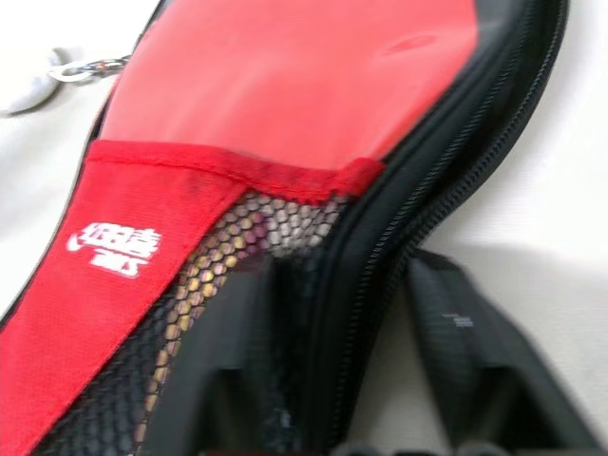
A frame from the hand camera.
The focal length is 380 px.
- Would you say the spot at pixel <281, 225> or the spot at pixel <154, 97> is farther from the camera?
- the spot at pixel <154, 97>
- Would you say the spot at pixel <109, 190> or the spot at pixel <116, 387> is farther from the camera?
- the spot at pixel <109, 190>
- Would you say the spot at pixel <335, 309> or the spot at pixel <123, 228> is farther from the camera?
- the spot at pixel <123, 228>
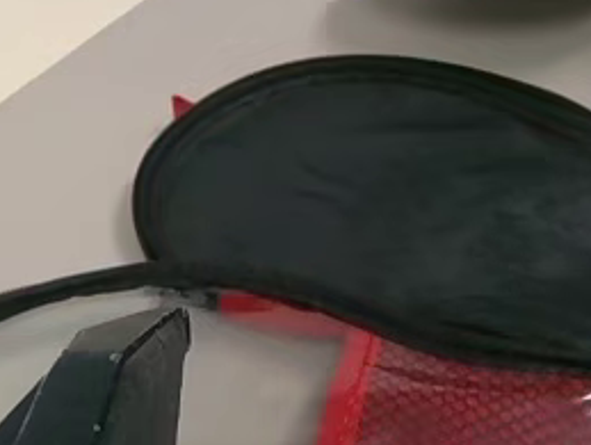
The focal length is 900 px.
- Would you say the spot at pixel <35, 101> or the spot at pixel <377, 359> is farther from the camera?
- the spot at pixel <35, 101>
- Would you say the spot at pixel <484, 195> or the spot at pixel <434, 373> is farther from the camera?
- the spot at pixel <484, 195>
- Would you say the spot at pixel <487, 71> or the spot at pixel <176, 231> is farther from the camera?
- the spot at pixel <487, 71>
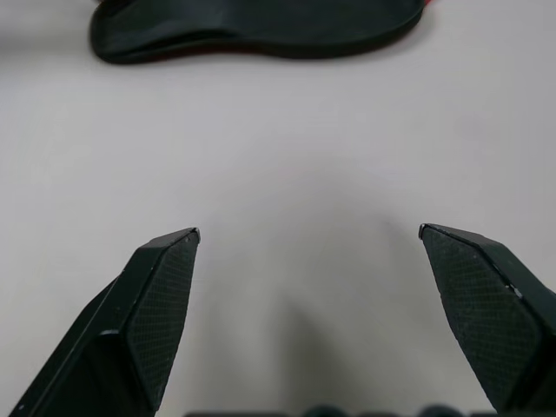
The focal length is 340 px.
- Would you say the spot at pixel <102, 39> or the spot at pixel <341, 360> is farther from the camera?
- the spot at pixel <102, 39>
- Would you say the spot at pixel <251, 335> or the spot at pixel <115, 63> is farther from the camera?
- the spot at pixel <115, 63>
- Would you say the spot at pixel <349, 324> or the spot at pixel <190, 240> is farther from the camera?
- the spot at pixel <349, 324>
